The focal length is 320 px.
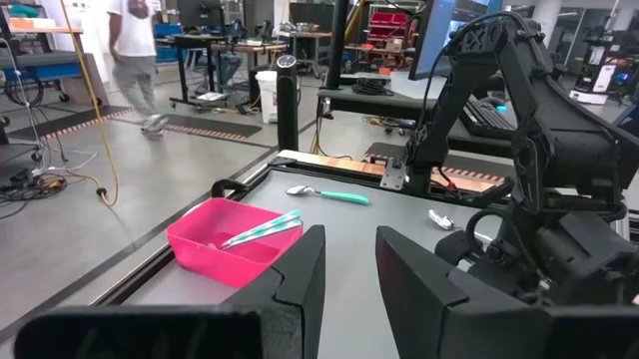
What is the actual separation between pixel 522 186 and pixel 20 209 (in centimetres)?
295.9

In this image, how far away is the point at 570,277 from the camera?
10.13 inches

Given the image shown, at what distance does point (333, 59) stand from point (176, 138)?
2.94 metres

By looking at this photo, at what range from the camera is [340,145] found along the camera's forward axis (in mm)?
3420

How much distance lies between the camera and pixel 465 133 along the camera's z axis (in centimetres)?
105.5

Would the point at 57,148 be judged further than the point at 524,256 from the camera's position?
Yes

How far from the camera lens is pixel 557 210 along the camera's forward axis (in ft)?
0.95

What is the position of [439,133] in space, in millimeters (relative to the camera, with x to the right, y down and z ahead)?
(234, -98, 642)

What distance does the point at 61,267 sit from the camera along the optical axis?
171.8 cm

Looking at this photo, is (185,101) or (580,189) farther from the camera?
(185,101)

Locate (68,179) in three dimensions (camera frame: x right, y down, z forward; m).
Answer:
(-2.072, -0.020, 2.609)

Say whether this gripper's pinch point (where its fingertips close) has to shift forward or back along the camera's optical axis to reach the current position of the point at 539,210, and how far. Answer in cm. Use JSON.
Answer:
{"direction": "forward", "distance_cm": 18.0}

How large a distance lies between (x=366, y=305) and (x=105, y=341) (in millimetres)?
461

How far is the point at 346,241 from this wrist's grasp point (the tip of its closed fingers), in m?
0.49

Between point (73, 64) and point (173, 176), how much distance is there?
225.7 cm

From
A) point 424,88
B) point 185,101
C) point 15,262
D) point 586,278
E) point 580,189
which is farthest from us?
point 185,101

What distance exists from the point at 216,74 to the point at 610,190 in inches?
218.00

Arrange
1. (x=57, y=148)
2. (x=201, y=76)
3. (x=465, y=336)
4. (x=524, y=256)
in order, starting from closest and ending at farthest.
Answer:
(x=465, y=336) → (x=524, y=256) → (x=57, y=148) → (x=201, y=76)

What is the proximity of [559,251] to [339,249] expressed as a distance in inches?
13.70

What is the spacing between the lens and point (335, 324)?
426 mm

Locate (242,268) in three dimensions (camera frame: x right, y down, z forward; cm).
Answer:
(-11.2, 12.0, 44.9)

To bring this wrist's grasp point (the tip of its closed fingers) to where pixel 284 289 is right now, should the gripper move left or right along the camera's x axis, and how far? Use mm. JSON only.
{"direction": "left", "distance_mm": 18}

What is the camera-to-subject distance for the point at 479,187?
77.3 centimetres

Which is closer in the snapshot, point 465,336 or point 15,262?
point 465,336

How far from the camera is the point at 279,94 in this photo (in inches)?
79.42

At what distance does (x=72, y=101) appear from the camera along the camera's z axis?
14.642ft

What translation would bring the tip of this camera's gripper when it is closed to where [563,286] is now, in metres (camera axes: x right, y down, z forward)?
(0.188, 0.067, 0.153)
